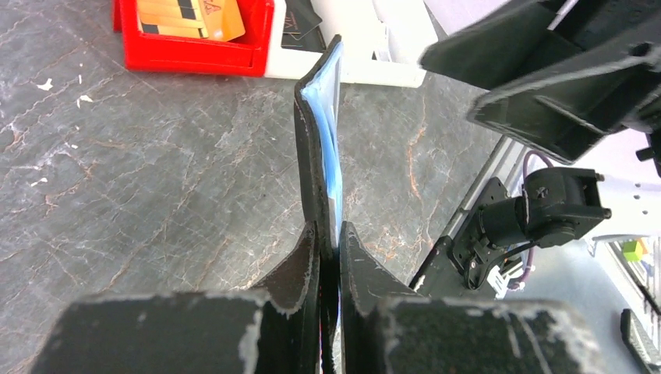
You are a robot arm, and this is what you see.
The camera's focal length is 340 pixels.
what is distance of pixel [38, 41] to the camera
0.259 m
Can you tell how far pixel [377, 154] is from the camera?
0.427 m
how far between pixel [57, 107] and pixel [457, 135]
0.502 m
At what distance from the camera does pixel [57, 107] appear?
0.252 m
